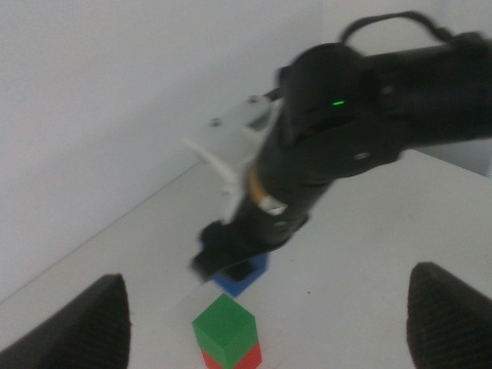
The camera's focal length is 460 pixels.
Could you tell me the side and height adjustment to line the gripper up with the green cube at pixel [226, 324] in m? Count right and up as positive.
Answer:
[-0.037, -0.253]
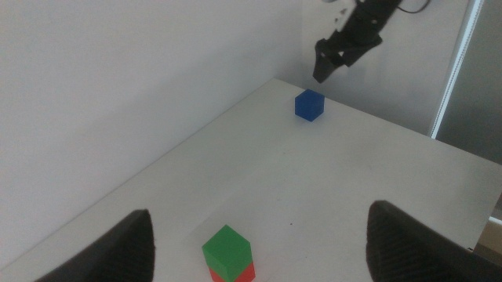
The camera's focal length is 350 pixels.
Could you tell me the side and height adjustment to line the gripper up with the green cube at pixel [227, 247] in m? Count right and up as positive.
Answer:
[-0.037, -0.258]
